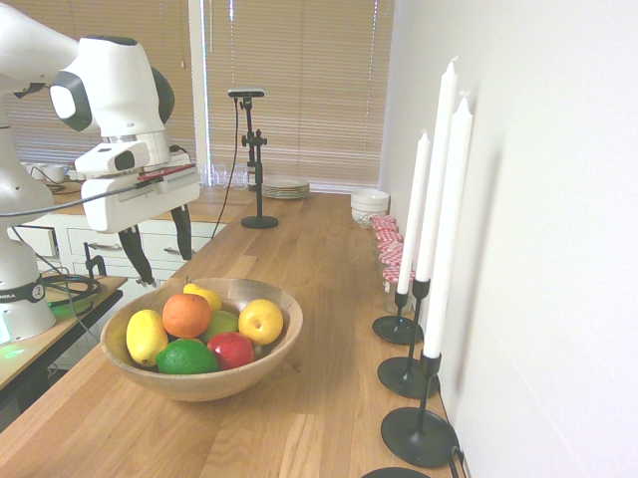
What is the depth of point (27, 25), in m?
0.643
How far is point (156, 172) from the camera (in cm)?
57.4
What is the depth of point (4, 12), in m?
0.645
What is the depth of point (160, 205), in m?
0.603
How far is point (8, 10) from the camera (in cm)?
65.3
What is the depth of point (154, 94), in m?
0.548
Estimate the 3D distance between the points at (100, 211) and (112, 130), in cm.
11.3
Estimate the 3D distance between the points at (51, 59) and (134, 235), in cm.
37.5
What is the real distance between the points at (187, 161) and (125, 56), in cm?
18.4
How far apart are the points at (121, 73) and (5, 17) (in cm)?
32.3
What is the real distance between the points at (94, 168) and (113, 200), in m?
0.047
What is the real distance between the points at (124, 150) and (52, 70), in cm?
31.6
